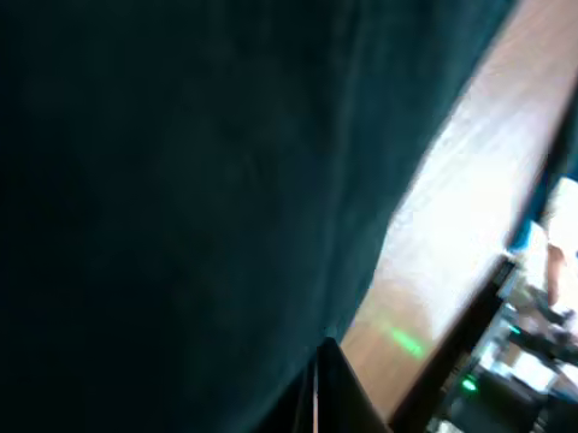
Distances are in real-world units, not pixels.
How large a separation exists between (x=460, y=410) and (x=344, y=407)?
35.3 cm

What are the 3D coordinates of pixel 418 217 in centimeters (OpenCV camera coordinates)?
(5.3, 0.0, 15.7)

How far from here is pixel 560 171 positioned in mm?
344

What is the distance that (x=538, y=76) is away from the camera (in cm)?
18.9

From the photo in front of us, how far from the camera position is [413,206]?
146 mm

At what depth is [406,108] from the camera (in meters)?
0.11

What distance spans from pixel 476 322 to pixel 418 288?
205 millimetres

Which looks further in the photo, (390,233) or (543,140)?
(543,140)

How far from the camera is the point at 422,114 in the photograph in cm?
11.4

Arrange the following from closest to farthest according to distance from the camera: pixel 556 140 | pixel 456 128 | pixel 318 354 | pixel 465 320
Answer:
1. pixel 318 354
2. pixel 456 128
3. pixel 556 140
4. pixel 465 320

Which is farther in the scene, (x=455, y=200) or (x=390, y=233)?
(x=455, y=200)

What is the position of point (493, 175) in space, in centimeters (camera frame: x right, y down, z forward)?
(11.6, -2.4, 21.3)

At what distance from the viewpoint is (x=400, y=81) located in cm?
9.8

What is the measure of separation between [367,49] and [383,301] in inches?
4.68

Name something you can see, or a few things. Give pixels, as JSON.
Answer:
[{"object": "dark cloth", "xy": [148, 181]}]

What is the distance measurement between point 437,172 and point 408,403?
25.8cm

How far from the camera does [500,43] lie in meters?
0.14

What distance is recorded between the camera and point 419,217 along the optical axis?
0.16 metres
